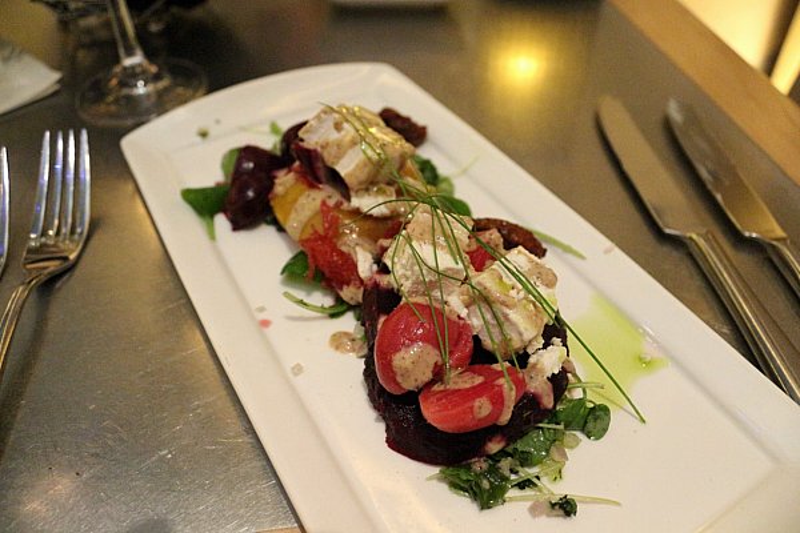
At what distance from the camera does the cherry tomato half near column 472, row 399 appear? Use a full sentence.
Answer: In camera coordinates, the cherry tomato half near column 472, row 399 has a depth of 31.2 cm.
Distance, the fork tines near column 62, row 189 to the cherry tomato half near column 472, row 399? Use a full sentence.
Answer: Going straight from the fork tines near column 62, row 189 to the cherry tomato half near column 472, row 399 covers 21.4 cm.
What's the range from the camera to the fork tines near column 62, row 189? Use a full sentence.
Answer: The camera sees the fork tines near column 62, row 189 at a depth of 42.0 cm.
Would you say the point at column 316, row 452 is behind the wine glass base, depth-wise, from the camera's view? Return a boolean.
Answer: false
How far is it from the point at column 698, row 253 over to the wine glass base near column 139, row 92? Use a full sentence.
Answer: As the crow flies, the point at column 698, row 253 to the wine glass base near column 139, row 92 is 29.5 cm.
